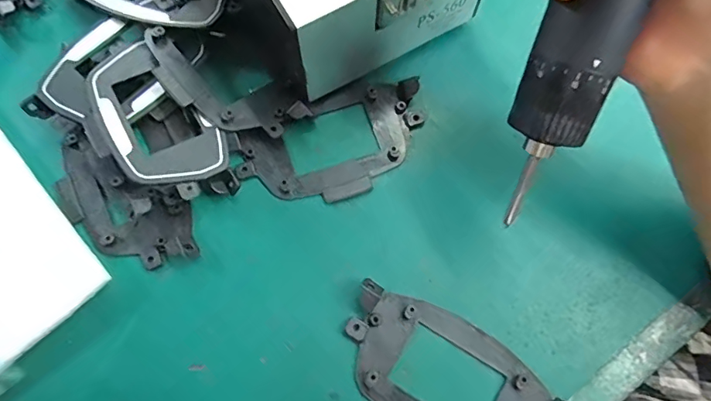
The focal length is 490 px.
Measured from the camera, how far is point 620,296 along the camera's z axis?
0.893 feet

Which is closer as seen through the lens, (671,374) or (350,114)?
(350,114)

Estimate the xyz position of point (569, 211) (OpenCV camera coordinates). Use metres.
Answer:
(0.127, 0.007, 0.288)

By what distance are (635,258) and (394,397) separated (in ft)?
0.522

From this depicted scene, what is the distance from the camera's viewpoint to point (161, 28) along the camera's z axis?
0.291 meters

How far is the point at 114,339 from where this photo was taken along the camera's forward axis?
0.866 feet

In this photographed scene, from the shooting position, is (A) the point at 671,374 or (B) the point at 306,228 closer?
(B) the point at 306,228

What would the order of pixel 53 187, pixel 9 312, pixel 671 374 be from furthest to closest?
pixel 671 374, pixel 53 187, pixel 9 312

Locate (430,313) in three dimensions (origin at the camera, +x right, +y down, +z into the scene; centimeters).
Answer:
(4.1, 6.2, 26.6)

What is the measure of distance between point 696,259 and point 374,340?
0.615ft

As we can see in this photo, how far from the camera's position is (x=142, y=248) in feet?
0.905

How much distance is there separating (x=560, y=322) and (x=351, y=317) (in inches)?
4.54

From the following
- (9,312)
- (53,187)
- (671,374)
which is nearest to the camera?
(9,312)

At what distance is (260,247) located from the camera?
278mm

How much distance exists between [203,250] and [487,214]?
0.167 meters

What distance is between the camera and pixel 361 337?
260mm

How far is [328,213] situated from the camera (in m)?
0.283

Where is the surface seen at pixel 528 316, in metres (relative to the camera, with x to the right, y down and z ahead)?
(0.096, 0.064, 0.268)

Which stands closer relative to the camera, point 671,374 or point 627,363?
point 627,363

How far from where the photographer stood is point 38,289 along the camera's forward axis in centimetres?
26.5

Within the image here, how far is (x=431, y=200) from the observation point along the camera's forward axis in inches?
11.35

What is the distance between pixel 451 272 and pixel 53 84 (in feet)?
0.843

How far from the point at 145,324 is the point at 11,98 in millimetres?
171
